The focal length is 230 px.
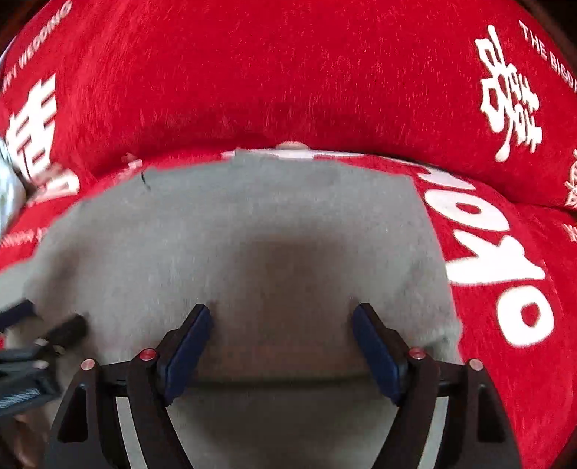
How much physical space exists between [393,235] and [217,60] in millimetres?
223

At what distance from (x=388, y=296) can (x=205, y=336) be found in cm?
10.0

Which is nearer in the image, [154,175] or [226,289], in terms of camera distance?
[226,289]

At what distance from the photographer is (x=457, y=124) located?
184 mm

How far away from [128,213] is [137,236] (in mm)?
47

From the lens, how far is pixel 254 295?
126 millimetres

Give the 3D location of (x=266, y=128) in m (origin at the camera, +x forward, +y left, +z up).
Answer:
(0.229, 0.023, 0.116)

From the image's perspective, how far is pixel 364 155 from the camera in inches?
10.41

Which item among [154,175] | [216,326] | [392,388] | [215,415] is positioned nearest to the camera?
[392,388]

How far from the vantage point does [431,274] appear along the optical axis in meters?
0.119

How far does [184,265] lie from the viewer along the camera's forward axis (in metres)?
0.137

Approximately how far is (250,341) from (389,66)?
10.07 inches

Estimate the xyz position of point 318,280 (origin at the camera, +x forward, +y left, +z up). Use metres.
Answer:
(0.132, -0.018, -0.027)

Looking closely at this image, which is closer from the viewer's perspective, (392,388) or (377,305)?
(392,388)

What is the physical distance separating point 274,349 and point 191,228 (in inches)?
4.30

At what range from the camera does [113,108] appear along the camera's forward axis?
0.187 m

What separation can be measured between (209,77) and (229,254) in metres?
0.180

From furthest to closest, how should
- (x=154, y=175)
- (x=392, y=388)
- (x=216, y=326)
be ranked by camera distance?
(x=154, y=175)
(x=216, y=326)
(x=392, y=388)

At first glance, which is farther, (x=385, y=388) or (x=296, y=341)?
(x=296, y=341)

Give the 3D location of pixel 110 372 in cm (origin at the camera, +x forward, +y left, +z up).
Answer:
(5.5, 6.8, -5.1)

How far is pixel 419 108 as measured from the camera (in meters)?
0.183

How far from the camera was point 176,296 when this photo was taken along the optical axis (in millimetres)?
121

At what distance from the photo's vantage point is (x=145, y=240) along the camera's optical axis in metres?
0.159
